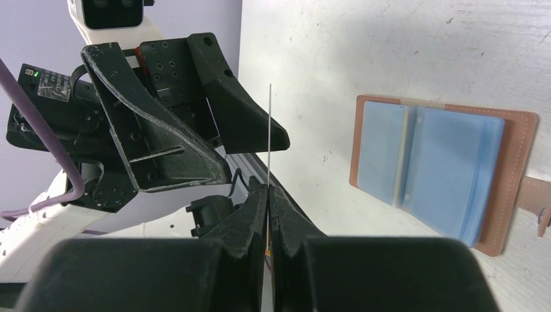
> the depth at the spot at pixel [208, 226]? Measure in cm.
about 48 cm
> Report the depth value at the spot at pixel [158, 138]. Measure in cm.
about 18 cm
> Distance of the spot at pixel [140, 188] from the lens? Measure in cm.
about 19 cm
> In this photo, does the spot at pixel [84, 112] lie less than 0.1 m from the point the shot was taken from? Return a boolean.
false
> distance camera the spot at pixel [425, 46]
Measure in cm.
about 24 cm
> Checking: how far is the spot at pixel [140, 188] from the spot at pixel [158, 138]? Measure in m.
about 0.04 m
